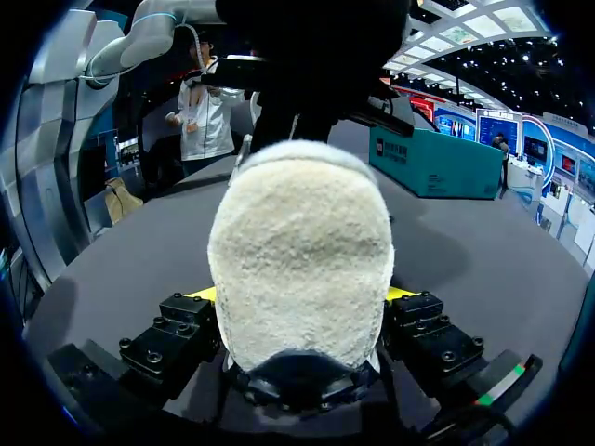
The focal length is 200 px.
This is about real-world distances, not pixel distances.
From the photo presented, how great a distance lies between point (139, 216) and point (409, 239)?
0.46m

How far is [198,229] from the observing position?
0.833 feet

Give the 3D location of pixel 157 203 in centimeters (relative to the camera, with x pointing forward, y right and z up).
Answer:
(35.1, -31.9, 2.3)

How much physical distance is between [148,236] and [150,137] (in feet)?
9.89

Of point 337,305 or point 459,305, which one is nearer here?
point 337,305

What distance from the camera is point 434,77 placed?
4.19 m

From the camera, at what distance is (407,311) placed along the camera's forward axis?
0.214 ft

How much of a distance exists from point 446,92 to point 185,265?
7544 mm

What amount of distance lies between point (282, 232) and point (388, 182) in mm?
458

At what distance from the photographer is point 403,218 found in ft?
0.90

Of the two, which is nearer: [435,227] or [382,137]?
[435,227]

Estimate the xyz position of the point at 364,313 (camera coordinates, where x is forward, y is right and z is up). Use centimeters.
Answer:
(5.8, 2.1, -3.4)

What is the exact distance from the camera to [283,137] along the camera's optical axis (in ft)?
0.38

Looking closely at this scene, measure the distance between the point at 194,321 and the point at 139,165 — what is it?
3447mm

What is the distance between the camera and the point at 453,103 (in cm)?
428.5

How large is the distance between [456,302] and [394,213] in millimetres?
191

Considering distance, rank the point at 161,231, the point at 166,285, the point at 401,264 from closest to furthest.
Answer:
the point at 166,285 → the point at 401,264 → the point at 161,231

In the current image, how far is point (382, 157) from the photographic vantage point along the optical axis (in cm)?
54.3

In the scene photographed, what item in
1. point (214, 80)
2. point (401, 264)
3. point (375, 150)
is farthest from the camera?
point (375, 150)

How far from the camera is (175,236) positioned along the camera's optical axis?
0.771 feet

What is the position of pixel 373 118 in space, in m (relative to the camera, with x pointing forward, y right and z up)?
(0.104, 0.044, 0.058)

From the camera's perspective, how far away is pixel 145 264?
17.5cm

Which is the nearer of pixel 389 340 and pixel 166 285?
pixel 389 340
